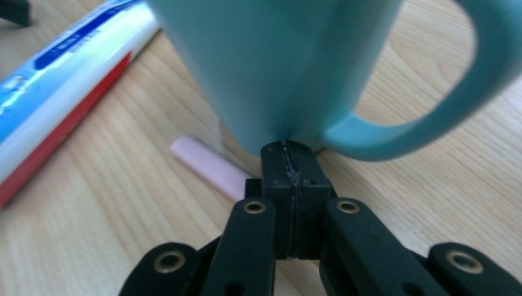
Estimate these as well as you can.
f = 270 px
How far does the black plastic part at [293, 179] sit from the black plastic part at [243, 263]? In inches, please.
1.4 inches
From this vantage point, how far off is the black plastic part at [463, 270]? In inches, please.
2.5 inches
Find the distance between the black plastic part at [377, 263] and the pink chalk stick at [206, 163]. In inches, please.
3.5 inches
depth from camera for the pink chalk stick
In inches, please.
5.1 inches
